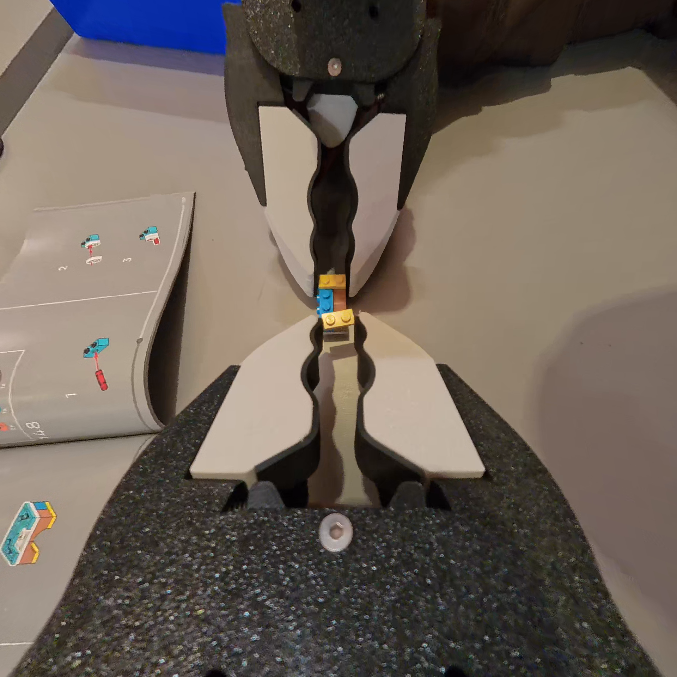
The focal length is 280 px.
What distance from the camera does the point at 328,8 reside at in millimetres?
111

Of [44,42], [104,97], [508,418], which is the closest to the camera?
[508,418]

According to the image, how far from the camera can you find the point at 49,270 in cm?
19.7

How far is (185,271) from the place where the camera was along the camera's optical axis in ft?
0.657

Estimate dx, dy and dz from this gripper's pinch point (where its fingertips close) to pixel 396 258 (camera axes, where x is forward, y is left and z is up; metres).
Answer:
(0.049, -0.041, 0.045)

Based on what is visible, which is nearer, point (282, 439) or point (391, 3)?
point (282, 439)

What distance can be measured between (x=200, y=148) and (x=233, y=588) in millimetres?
291

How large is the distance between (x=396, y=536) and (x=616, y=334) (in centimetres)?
19.8

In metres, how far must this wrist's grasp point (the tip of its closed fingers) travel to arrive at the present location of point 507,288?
0.117

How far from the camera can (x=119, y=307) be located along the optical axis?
0.558ft

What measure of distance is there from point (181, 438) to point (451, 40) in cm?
28.4

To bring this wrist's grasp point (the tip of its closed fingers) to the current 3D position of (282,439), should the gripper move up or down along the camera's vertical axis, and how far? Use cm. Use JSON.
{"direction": "down", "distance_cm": 3.4}

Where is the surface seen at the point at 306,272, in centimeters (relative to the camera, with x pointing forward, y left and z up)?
(16.0, 1.8, 3.7)

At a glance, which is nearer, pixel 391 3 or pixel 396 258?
pixel 391 3

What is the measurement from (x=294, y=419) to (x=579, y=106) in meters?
0.323

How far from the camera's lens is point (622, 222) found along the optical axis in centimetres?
19.1

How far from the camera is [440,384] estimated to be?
0.087 m

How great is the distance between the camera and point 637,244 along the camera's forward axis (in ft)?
0.607

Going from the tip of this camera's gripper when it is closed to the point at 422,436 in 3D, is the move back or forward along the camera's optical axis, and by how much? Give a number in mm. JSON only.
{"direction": "back", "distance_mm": 73}

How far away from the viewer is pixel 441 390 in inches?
3.33

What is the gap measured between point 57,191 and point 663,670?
1.523 ft

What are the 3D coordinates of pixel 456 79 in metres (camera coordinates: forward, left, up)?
(0.236, -0.098, 0.216)

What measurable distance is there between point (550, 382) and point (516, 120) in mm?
207

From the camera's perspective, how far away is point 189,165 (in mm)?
230

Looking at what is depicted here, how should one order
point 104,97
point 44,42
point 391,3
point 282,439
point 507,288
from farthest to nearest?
point 44,42 → point 104,97 → point 507,288 → point 391,3 → point 282,439

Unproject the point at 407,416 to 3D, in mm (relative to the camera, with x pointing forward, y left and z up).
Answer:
(77, -19, -21)
